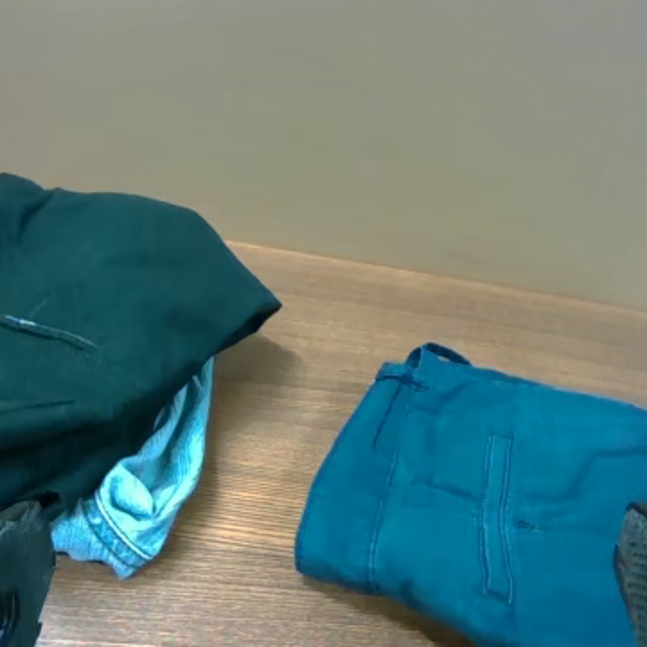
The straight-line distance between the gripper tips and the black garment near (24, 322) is 292 mm.
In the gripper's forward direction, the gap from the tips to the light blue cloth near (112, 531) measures 117 mm.
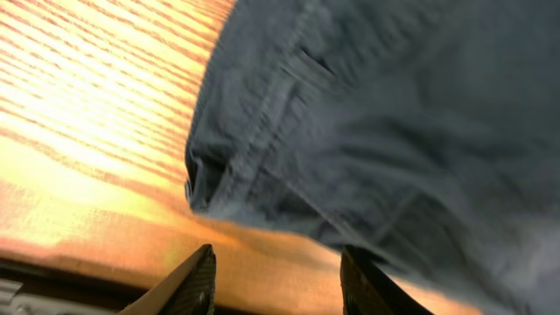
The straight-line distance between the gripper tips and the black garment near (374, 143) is 113 mm.
